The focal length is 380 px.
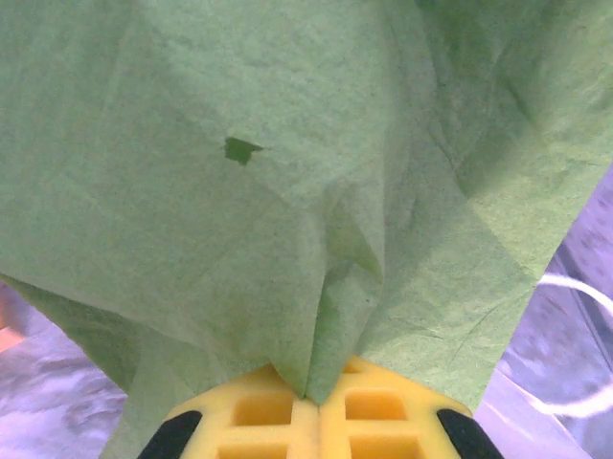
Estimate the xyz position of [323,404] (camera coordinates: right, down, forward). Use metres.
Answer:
(0.002, 0.030, 0.065)

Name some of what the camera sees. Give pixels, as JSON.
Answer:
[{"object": "green tissue sheet", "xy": [288, 191]}]

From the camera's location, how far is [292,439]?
5.6 centimetres

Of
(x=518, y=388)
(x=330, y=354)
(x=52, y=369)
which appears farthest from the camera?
(x=518, y=388)

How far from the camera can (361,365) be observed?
0.261 ft

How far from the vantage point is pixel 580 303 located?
69.7 cm

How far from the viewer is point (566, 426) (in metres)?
0.569

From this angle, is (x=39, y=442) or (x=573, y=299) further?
(x=573, y=299)

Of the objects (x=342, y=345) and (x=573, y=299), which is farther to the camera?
(x=573, y=299)

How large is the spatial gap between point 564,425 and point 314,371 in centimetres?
68.3

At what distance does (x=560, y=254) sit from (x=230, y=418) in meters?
0.897

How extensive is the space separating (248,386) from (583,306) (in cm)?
84.0

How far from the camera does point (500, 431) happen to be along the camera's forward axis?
0.531 meters

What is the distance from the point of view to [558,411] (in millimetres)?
577

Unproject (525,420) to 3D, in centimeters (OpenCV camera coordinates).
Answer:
(31.8, 28.2, 55.1)

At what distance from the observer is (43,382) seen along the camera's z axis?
0.386m

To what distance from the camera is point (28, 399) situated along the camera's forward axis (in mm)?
376

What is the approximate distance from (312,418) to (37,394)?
446mm
